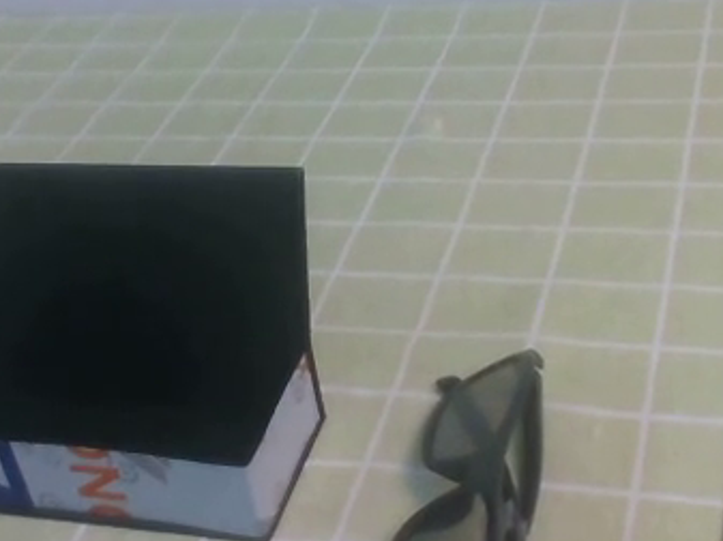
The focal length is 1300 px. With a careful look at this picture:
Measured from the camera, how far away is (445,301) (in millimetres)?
573

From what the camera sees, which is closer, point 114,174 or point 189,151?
point 114,174

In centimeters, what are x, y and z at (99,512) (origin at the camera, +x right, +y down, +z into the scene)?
(-9.7, 9.0, 48.4)

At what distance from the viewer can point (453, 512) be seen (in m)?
0.439

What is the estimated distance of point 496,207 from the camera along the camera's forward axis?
0.631 m

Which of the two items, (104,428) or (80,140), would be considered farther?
(80,140)

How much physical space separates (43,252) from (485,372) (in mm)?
178

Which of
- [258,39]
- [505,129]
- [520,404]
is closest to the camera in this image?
[520,404]

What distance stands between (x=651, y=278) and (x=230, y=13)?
1.425 ft

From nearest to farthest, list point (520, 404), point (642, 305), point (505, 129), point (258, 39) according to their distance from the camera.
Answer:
point (520, 404) < point (642, 305) < point (505, 129) < point (258, 39)

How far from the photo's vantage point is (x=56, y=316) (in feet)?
1.677

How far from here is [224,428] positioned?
46.6 centimetres

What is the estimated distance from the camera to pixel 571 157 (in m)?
0.658

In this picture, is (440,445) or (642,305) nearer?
(440,445)

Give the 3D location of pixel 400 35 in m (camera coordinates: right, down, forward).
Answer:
(0.024, -0.149, 0.820)

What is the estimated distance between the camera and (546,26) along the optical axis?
2.602 feet

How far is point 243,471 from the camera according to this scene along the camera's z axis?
1.474 ft

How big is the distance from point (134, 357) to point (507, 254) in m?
0.185

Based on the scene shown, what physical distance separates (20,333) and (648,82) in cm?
37.3

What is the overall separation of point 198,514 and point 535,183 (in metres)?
0.262

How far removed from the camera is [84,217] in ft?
1.628

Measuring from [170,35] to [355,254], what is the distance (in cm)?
33.2

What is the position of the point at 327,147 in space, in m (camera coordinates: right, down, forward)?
(-0.019, -0.068, 0.714)
